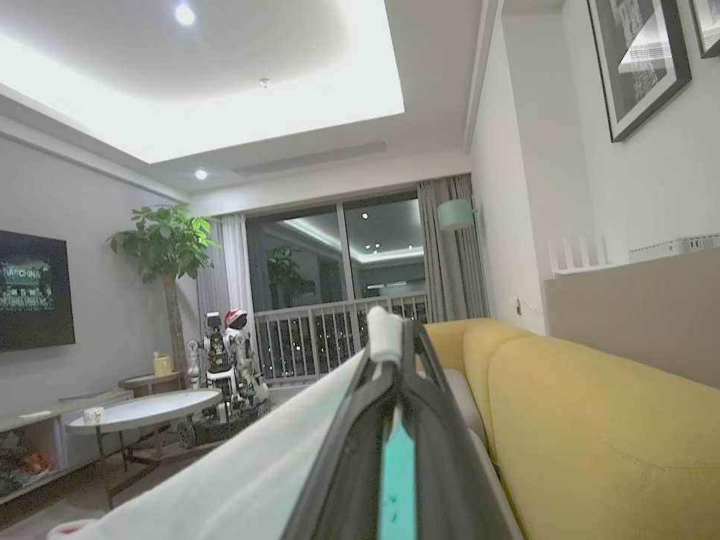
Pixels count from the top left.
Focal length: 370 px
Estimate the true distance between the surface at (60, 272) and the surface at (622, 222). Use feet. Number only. 10.9
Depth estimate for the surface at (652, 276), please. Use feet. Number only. 2.5
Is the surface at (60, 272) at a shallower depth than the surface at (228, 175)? Yes.
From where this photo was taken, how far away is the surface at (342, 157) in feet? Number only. 12.8
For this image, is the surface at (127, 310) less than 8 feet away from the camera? No.
